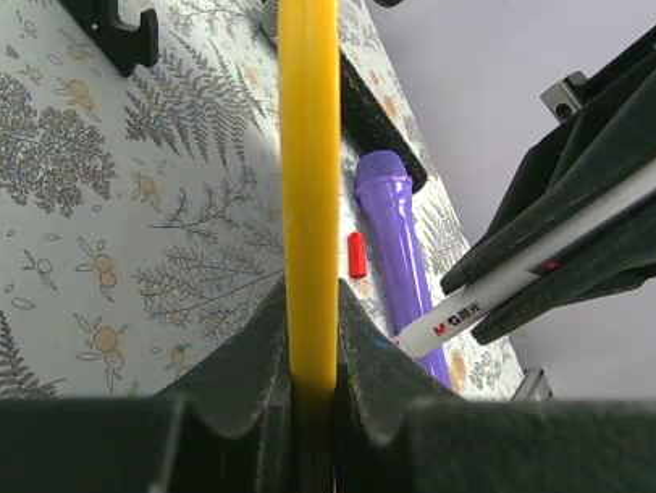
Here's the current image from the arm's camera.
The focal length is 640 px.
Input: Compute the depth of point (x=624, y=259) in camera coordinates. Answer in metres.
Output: about 0.167 m
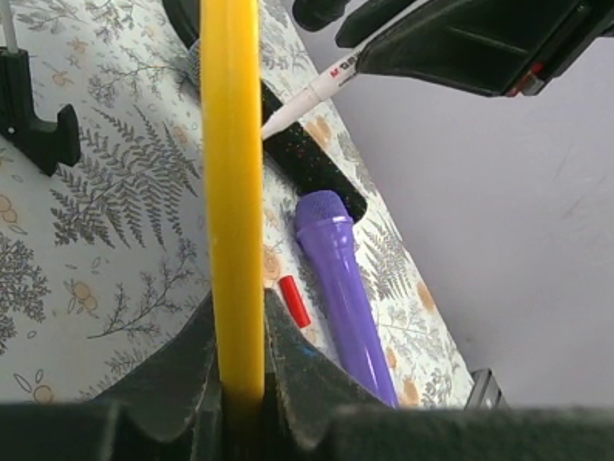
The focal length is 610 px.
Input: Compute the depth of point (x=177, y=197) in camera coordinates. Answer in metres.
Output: about 0.410 m
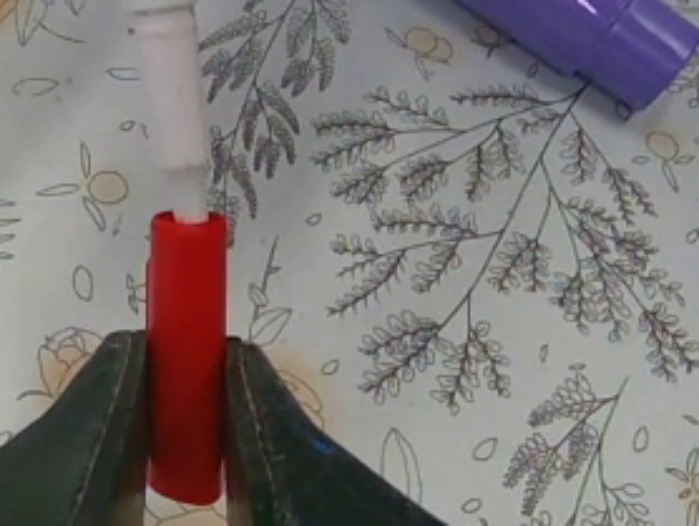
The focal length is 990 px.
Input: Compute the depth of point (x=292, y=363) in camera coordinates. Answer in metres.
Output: about 0.214 m
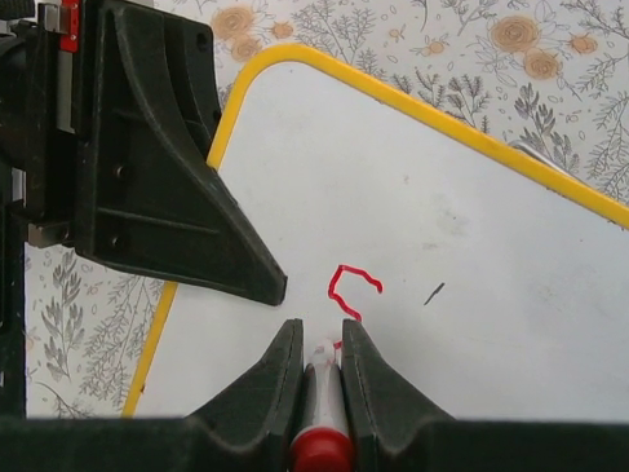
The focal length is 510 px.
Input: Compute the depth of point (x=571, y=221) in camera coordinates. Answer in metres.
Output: about 0.159 m
